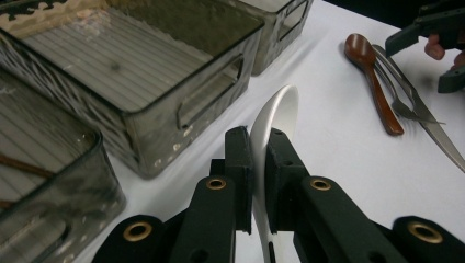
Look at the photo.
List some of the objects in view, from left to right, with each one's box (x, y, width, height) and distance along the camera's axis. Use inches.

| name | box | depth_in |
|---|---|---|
| clear gray plastic bin | [0, 0, 263, 179] | 10.1 |
| clear gray plastic bin | [0, 67, 125, 196] | 4.1 |
| brown wooden chopstick | [0, 153, 54, 26] | 6.8 |
| clear gray plastic bin | [218, 0, 96, 76] | 12.0 |
| brown wooden spoon | [344, 34, 60, 102] | 12.7 |
| silver knife | [373, 45, 92, 128] | 10.3 |
| silver fork | [375, 60, 68, 64] | 11.0 |

